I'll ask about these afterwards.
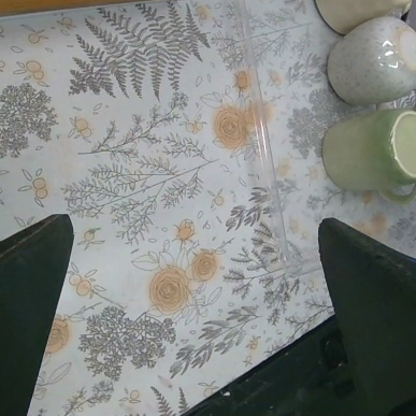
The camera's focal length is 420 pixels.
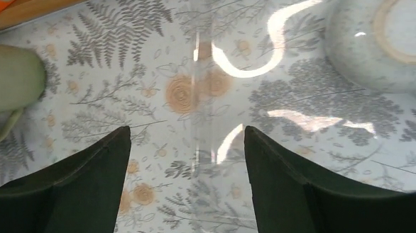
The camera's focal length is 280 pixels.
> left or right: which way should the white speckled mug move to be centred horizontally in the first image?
left
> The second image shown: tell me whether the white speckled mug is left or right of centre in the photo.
right
